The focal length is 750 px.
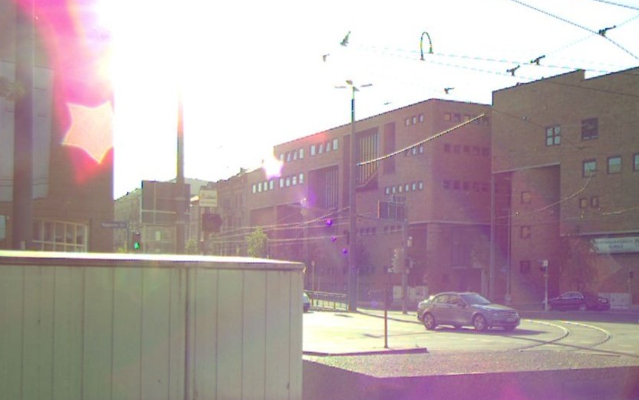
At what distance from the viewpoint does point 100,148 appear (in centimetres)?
2828

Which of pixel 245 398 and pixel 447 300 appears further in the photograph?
pixel 447 300

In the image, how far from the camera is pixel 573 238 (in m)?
61.8

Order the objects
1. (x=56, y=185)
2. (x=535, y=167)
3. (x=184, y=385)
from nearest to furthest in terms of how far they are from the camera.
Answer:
(x=184, y=385) → (x=56, y=185) → (x=535, y=167)

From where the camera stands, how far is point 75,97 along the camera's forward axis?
2809 cm

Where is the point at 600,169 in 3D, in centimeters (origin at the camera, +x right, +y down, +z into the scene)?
(2533, -261, 6667)

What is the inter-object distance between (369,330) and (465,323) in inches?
179

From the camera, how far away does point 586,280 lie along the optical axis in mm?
66594

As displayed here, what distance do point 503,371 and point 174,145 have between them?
23.1 metres

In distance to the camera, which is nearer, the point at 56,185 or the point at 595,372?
the point at 595,372

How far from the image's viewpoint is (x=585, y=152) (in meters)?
68.0

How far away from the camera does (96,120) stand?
2834cm

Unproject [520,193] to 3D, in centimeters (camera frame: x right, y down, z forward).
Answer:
(2114, -57, 7815)

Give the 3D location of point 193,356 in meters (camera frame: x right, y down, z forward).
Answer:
(-2.51, 3.03, 14.94)

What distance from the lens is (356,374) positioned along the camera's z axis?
12.6 metres

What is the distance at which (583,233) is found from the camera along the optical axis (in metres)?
62.4

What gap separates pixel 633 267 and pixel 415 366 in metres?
55.7

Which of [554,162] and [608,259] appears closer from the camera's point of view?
[608,259]

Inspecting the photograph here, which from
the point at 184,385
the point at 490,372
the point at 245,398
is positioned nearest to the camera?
the point at 245,398

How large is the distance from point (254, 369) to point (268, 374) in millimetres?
697

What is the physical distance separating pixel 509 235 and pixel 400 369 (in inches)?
2521

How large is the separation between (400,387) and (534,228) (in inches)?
2548

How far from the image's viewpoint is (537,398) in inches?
392
